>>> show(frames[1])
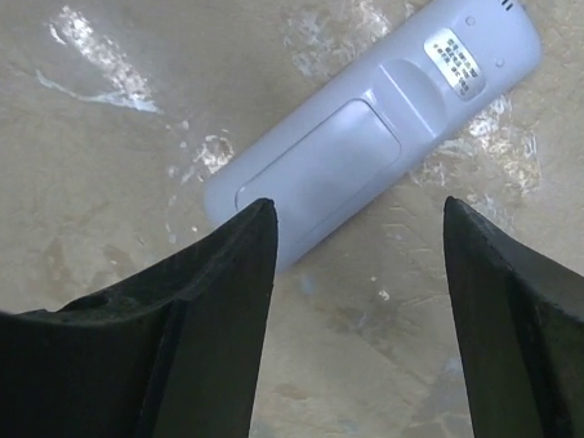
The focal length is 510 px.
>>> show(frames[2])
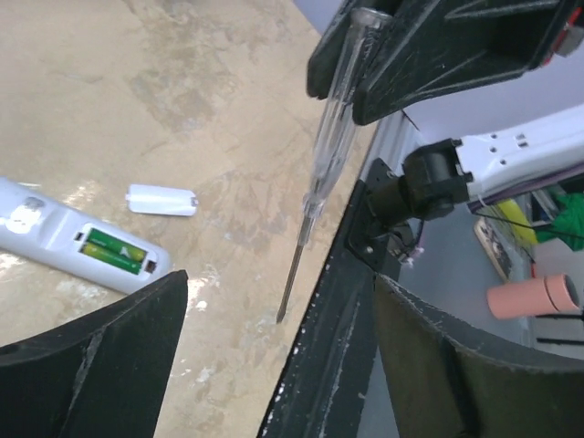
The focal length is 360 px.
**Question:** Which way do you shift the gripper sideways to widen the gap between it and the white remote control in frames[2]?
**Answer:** Right

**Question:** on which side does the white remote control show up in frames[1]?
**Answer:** Right

